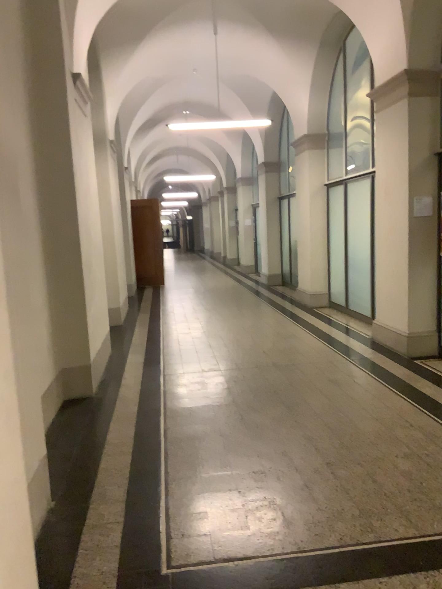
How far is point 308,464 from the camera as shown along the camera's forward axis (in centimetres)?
304

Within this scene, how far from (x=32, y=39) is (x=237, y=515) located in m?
4.07

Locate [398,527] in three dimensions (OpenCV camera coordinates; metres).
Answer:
(0.87, 1.17, 2.40)

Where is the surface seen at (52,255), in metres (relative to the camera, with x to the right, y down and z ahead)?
(-1.52, -0.30, 4.45)

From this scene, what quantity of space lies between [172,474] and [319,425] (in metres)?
1.20

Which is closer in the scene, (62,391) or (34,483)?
(34,483)

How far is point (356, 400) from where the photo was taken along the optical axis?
407 centimetres

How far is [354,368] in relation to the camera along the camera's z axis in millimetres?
4910

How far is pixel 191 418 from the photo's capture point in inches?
151

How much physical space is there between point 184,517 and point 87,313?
8.52 ft

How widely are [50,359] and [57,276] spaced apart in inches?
29.5

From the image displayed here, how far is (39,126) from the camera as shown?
4.26 metres

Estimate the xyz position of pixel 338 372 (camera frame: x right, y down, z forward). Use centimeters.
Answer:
(116, 83, 479)

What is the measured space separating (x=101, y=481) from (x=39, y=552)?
686 mm

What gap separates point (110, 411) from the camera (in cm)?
411

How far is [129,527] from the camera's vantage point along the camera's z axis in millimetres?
2492

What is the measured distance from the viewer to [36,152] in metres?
4.28

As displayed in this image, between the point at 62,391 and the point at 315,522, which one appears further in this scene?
the point at 62,391

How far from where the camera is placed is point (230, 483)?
113 inches

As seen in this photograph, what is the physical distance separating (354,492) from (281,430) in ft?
3.00
